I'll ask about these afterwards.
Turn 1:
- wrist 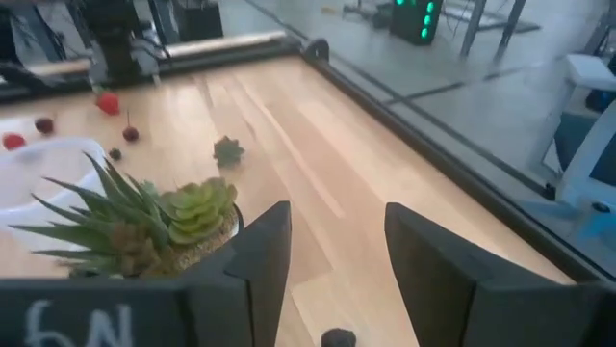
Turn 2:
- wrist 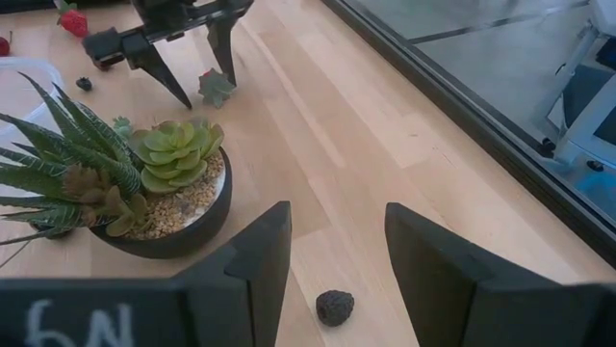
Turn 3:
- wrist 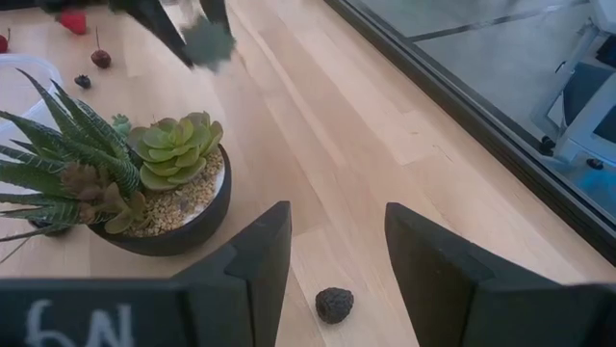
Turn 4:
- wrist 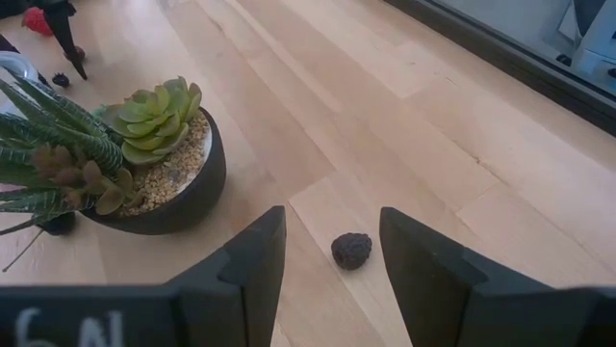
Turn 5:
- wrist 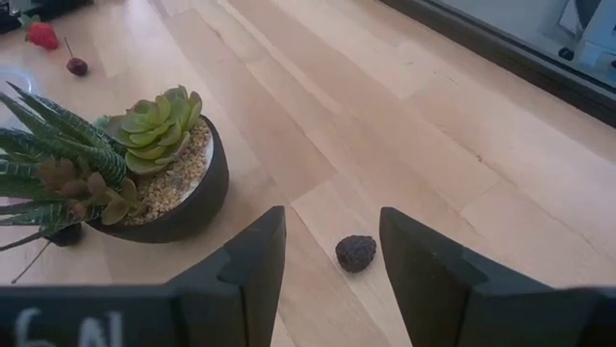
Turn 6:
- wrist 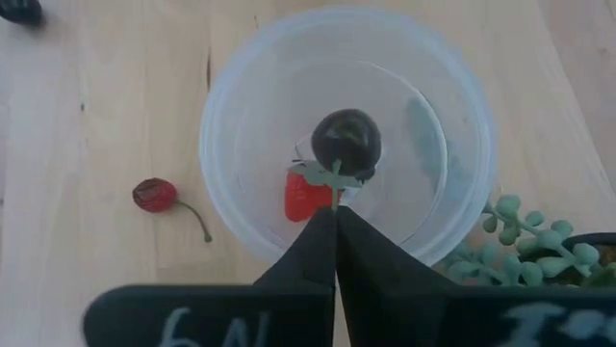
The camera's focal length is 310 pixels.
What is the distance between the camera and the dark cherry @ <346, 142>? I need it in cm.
12.1 cm
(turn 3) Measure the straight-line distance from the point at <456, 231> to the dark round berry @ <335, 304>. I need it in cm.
13.1 cm
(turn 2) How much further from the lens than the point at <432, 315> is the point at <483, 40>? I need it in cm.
245.0 cm
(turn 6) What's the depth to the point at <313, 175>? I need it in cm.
13.3 cm
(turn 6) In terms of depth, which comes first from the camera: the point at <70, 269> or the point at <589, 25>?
The point at <70, 269>
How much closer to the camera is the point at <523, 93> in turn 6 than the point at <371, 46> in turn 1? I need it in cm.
336.5 cm
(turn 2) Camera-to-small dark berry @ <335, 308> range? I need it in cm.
21.2 cm
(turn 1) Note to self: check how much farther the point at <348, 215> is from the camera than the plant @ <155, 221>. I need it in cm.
12.6 cm
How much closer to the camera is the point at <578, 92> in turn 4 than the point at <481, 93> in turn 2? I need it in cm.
179.4 cm
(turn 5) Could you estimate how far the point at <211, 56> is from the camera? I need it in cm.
37.4 cm
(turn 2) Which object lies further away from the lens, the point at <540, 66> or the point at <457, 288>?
The point at <540, 66>
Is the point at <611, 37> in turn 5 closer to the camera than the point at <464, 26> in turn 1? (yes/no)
Yes
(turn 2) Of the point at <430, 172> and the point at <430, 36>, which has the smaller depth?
The point at <430, 172>
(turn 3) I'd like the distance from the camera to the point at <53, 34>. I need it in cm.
44.3 cm
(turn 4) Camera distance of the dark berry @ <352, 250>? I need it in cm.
20.1 cm
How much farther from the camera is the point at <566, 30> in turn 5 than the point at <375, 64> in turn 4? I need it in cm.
72.2 cm
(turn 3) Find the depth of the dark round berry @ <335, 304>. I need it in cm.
21.1 cm
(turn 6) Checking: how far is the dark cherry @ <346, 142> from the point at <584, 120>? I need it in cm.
18.3 cm
